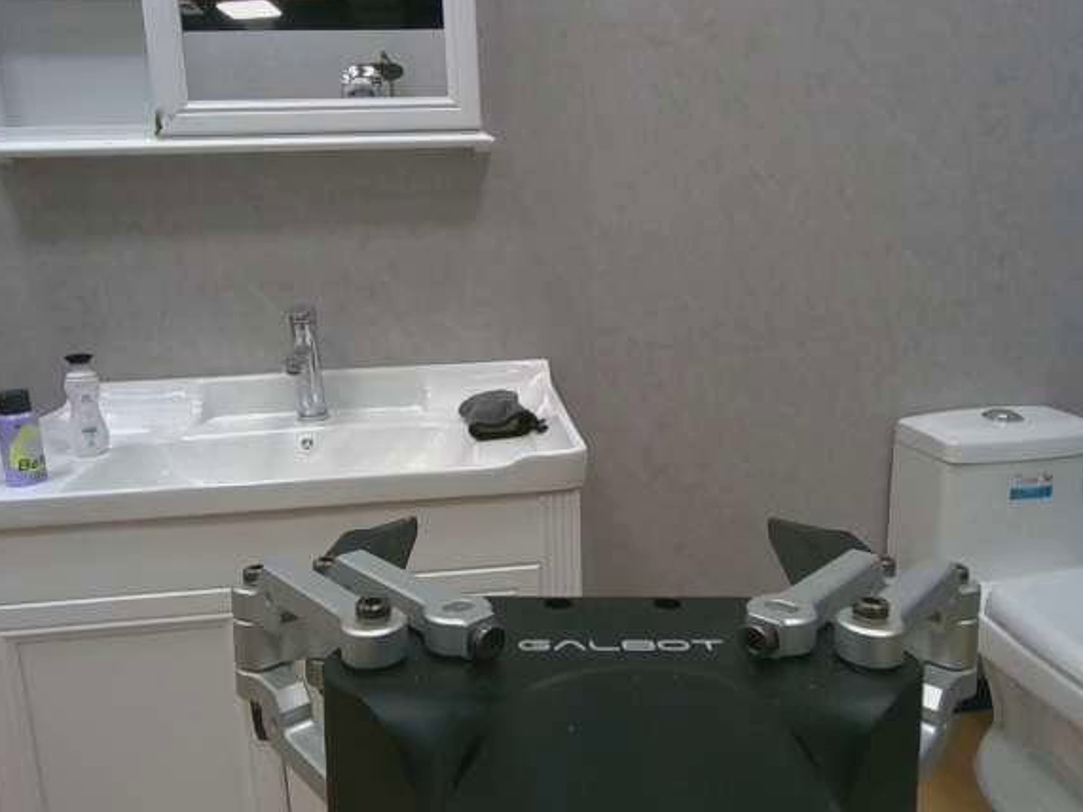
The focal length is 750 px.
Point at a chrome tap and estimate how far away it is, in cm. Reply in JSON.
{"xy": [304, 365], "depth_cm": 121.5}
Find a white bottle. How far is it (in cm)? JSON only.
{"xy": [88, 431], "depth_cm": 105.8}
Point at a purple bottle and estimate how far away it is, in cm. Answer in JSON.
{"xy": [21, 442], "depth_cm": 93.4}
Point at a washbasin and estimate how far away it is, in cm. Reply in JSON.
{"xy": [201, 446], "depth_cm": 117.4}
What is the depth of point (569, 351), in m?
1.352
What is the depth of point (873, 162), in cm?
135.7
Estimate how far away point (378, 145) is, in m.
1.134
